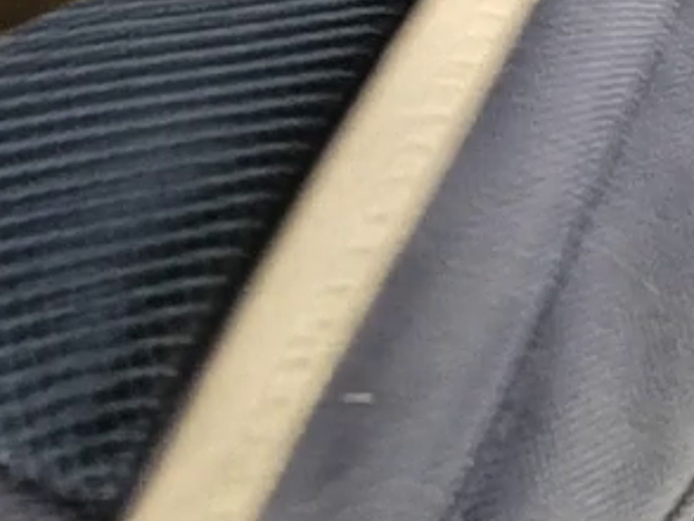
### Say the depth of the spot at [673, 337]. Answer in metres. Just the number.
0.083

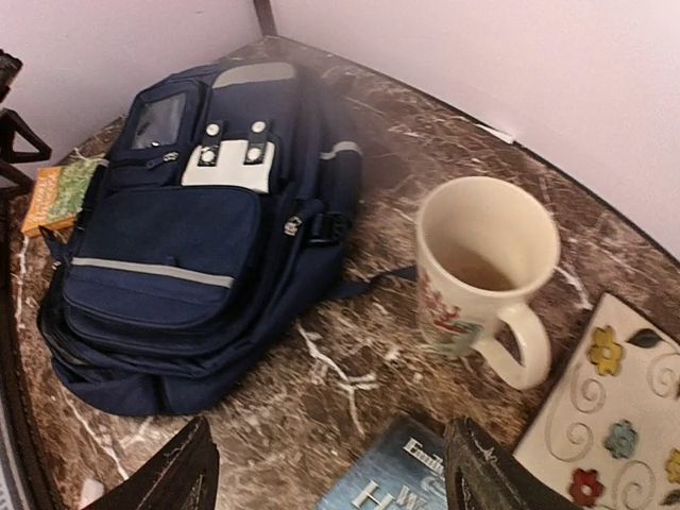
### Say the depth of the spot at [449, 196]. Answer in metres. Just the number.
0.236

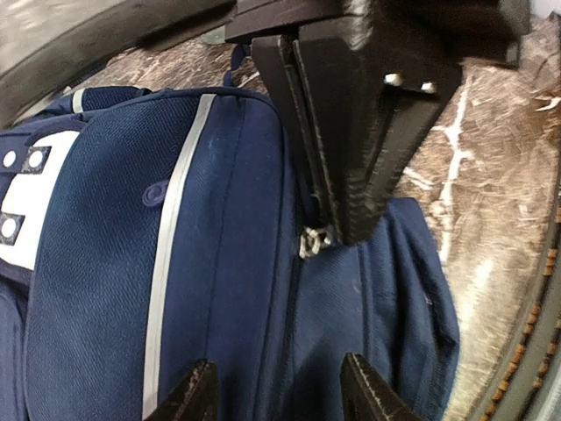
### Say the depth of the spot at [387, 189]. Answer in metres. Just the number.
0.105

